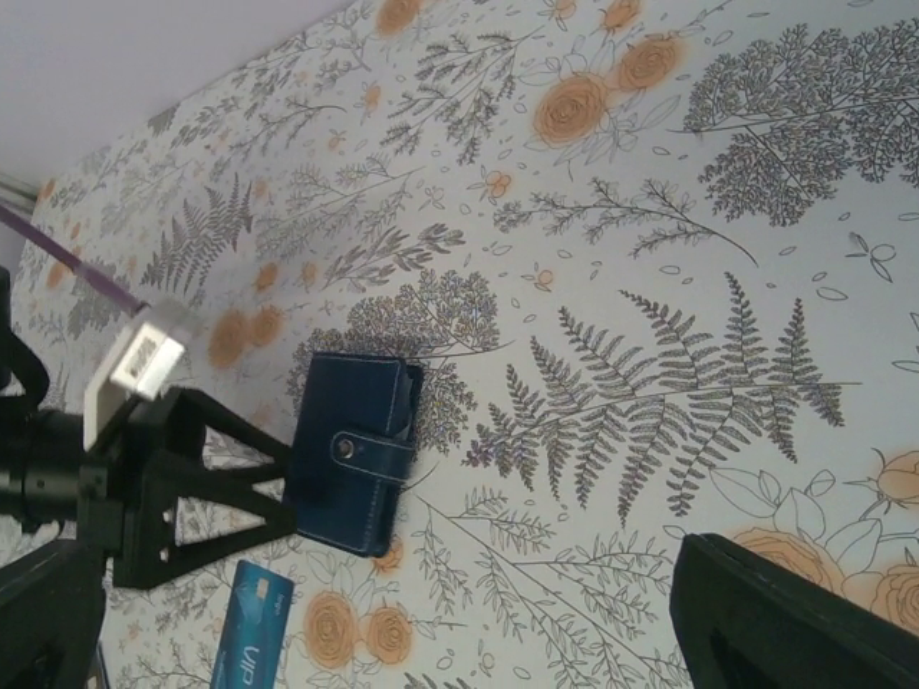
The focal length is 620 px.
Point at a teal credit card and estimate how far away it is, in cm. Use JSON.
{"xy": [262, 596], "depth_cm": 36.9}
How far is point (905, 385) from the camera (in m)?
0.21
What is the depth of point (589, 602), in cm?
25.3
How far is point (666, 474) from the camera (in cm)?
24.7
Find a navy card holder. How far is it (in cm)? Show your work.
Position in the image: (353, 438)
Edges: (334, 546), (372, 356)
Apparent size = sqrt((372 - 334)**2 + (546 - 356)**2) = 194 px
Actual size ~ 10.2 cm
Depth = focal length * actual size / apparent size = 620 * 10.2 / 194 = 32.6 cm
